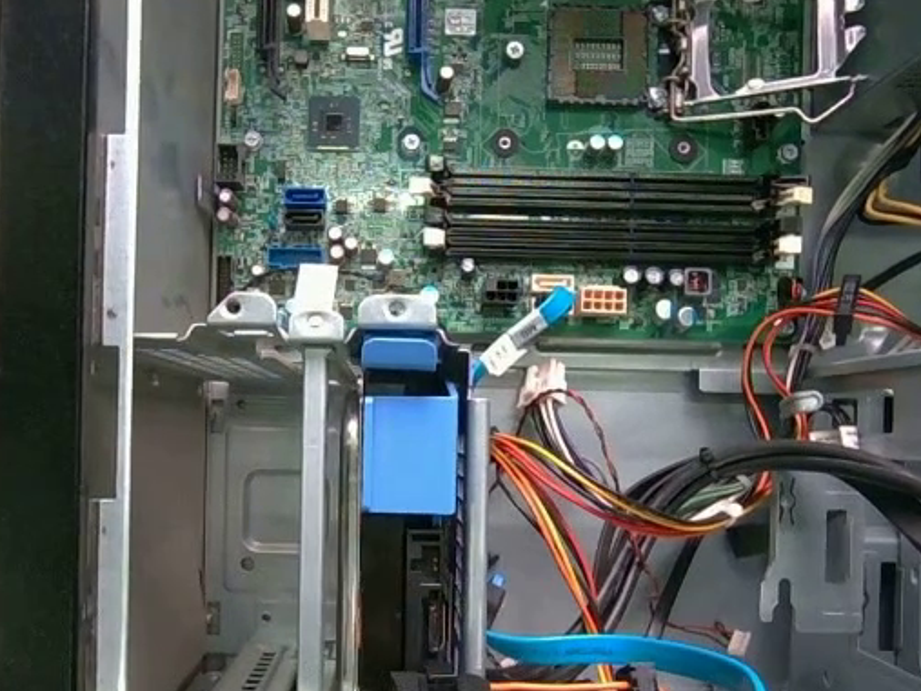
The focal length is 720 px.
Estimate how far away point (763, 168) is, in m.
0.30
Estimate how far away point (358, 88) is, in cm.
30.0
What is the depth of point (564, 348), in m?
0.31
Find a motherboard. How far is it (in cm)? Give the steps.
Pixel: (469, 144)
Edges: (217, 158), (802, 162)
Size in the image = √((802 - 217)² + (162 - 158)²) = 585 px
Physical size ≈ 24.4 cm
Distance from the camera = focal length · physical size / size in the image = 720 · 24.4 / 585 = 30.0 cm
